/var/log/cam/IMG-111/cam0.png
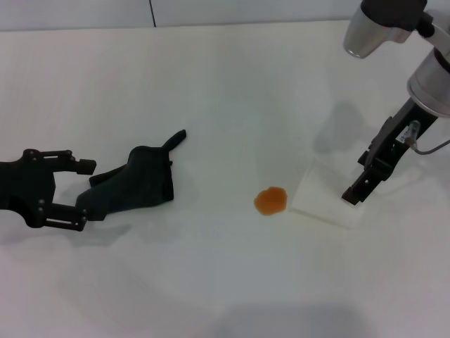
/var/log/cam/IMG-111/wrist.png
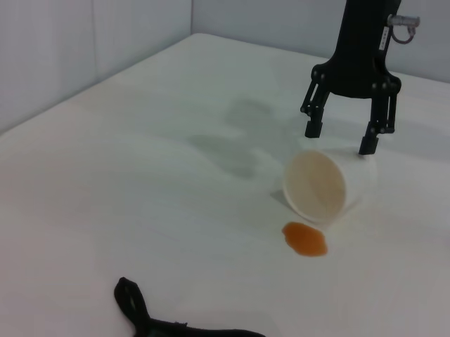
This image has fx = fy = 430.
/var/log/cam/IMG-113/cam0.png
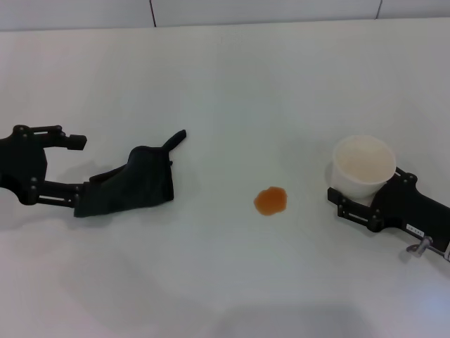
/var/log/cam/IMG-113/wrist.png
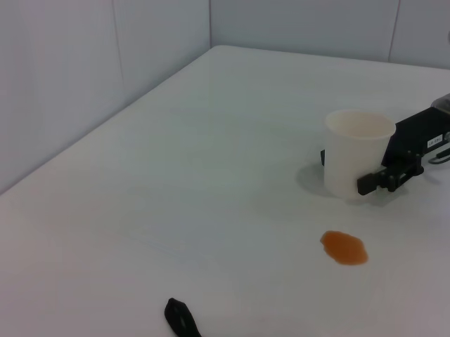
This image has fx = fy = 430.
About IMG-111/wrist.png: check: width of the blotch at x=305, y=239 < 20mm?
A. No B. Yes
A

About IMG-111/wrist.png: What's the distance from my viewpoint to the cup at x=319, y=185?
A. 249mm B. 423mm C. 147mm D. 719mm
B

